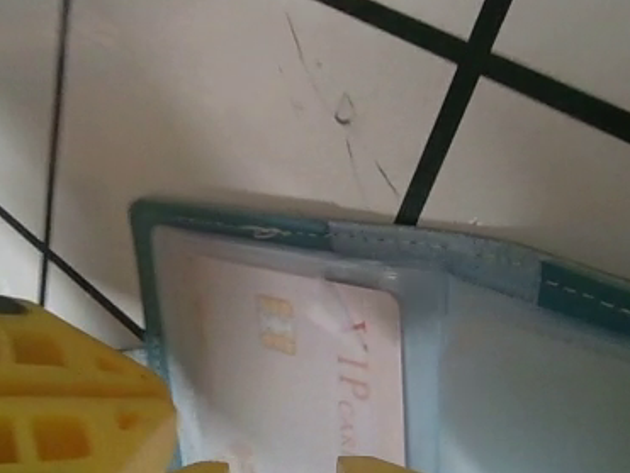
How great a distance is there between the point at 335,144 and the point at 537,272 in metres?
0.04

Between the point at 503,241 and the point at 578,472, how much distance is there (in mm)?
39

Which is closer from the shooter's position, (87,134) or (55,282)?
(87,134)

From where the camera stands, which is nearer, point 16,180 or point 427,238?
point 427,238

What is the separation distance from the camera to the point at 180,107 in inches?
5.67

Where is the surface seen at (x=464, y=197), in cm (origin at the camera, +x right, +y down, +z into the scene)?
(2.4, -0.6, 11.2)

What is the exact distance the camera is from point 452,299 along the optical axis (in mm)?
112

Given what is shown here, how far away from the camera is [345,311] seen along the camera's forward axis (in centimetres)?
12.5

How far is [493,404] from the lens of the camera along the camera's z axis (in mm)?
114

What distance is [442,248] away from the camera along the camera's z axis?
0.12m

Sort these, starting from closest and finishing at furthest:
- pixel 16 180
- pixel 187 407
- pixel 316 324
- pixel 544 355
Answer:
pixel 544 355, pixel 316 324, pixel 187 407, pixel 16 180

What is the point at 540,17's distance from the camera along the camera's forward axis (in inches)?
3.82

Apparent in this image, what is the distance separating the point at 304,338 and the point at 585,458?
5.3 cm

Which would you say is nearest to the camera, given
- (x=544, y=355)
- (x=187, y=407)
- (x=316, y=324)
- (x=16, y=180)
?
(x=544, y=355)

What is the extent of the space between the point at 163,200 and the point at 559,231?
0.292 feet

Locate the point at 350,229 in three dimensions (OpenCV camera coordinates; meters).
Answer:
(0.006, -0.001, 0.125)

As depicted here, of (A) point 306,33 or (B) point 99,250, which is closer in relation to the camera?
(A) point 306,33

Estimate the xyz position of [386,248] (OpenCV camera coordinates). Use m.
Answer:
(0.012, 0.002, 0.120)

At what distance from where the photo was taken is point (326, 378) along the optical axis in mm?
132

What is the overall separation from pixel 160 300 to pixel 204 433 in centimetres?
3.5

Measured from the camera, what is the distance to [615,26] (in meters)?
0.09

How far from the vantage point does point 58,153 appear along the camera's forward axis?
0.18 meters
